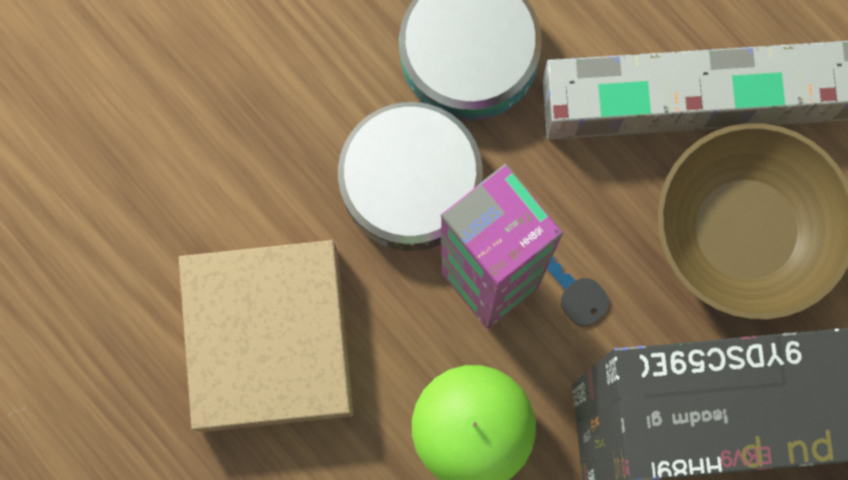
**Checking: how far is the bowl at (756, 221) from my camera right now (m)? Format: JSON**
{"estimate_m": 0.862}

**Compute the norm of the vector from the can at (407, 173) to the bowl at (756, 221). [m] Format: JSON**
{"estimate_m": 0.212}

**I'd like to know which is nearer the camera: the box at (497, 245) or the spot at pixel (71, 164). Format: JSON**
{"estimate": "box at (497, 245)"}

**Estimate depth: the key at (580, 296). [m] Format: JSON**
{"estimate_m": 0.857}

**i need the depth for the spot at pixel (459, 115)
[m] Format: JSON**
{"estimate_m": 0.865}

